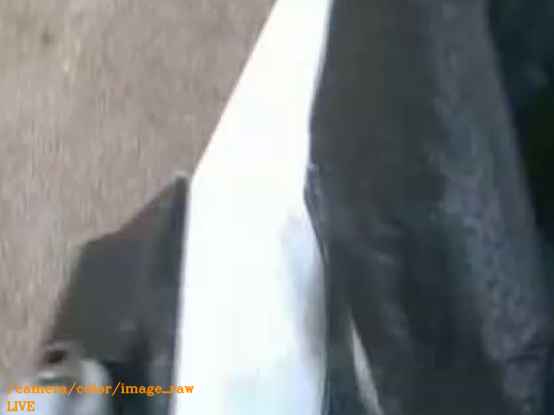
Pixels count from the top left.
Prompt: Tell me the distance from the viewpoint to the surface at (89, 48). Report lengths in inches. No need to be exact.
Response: 15 inches.

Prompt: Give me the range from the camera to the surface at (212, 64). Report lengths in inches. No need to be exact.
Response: 16 inches.

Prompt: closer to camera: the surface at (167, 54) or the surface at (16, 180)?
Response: The surface at (16, 180).

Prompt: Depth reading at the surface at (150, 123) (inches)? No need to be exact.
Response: 15 inches.

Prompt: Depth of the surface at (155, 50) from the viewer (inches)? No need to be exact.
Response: 16 inches.

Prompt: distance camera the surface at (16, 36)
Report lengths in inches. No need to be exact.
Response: 14 inches.

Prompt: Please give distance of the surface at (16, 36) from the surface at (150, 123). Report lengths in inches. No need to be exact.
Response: 3 inches.

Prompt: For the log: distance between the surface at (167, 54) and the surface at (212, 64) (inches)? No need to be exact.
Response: 1 inch.

